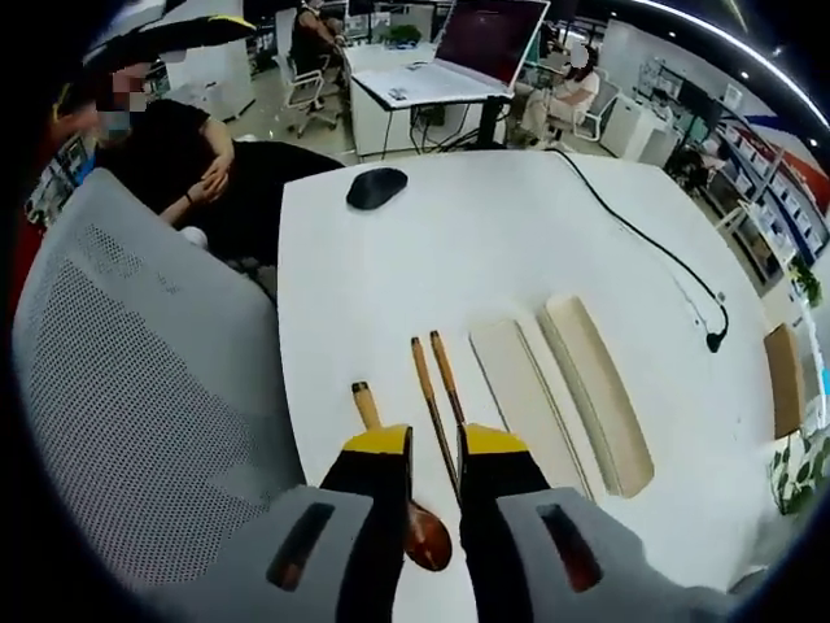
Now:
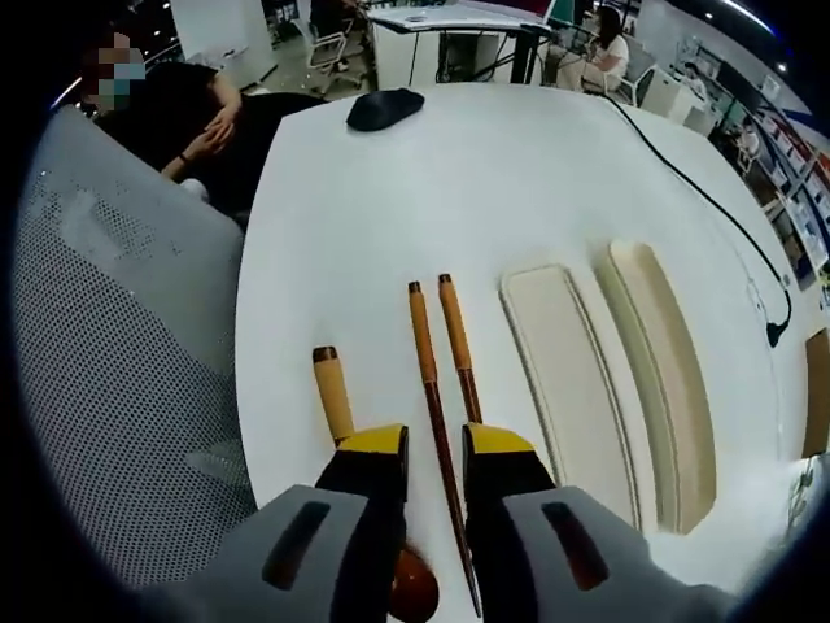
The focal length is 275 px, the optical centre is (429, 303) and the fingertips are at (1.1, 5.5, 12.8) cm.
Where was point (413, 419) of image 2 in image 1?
[418, 429]
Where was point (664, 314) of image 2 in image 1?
[592, 346]
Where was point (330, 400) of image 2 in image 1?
[368, 420]
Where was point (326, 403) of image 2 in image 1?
[365, 422]
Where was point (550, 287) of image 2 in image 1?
[504, 334]
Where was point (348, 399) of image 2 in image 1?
[379, 419]
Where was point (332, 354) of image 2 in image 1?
[364, 387]
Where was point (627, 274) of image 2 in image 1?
[558, 321]
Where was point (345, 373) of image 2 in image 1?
[374, 399]
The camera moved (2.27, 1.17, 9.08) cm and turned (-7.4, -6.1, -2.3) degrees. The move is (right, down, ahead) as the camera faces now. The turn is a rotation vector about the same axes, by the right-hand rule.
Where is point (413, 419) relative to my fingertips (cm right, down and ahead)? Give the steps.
Same point in image 1: (418, 429)
Lens distortion: too large to triangulate
Estimated depth ≈ 14.1 cm
Right of the camera ≈ -0.9 cm
Down from the camera ≈ 6.4 cm
Offset = (right, down, depth) − fingertips = (-0.9, 6.4, 14.1) − (1.1, 5.5, 12.8) = (-2.0, 0.9, 1.3) cm
Would closing now pinch that exact spot? maybe
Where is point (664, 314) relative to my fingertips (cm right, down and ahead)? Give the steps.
Same point in image 1: (592, 346)
Lens distortion: too large to triangulate
Estimated depth ≈ 14.9 cm
Right of the camera ≈ 17.6 cm
Down from the camera ≈ 0.9 cm
Offset = (right, down, depth) − fingertips = (17.6, 0.9, 14.9) − (1.1, 5.5, 12.8) = (16.5, -4.6, 2.1) cm
Would closing now pinch that exact spot? no
